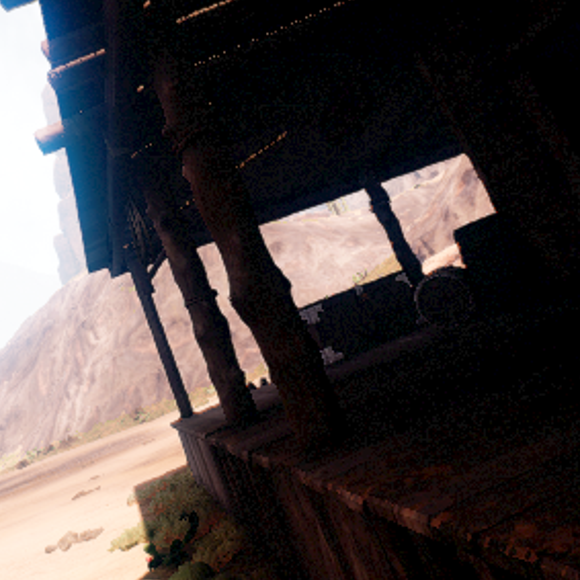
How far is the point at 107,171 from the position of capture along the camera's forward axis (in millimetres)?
5907

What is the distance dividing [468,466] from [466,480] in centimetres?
15

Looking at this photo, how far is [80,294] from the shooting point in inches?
2340

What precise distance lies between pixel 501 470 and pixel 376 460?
87 cm

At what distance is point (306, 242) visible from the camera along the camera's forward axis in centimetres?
4658

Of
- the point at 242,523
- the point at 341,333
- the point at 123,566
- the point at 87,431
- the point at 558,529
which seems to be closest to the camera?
the point at 558,529

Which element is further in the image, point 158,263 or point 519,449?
point 158,263

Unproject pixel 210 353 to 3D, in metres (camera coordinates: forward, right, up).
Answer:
(6.14, -0.76, -0.55)

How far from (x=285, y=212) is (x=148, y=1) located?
25.3 ft

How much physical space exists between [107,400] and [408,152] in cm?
3406

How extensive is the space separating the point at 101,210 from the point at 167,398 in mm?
32615

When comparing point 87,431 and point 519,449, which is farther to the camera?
point 87,431

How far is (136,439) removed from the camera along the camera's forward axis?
24.7m

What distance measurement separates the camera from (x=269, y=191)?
427 inches

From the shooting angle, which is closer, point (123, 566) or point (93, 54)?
point (93, 54)

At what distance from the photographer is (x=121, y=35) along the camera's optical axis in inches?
132

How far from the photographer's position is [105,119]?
15.5 feet

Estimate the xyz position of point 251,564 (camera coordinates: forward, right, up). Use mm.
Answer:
(5802, -380, -2156)

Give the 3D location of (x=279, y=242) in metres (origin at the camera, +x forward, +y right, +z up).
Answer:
(46.32, -0.92, 3.43)

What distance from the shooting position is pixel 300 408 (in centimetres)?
375

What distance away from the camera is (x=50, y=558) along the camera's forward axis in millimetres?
9020

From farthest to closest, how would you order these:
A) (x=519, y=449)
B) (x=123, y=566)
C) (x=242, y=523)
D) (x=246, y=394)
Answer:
(x=123, y=566)
(x=242, y=523)
(x=246, y=394)
(x=519, y=449)

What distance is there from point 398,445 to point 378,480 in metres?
0.52
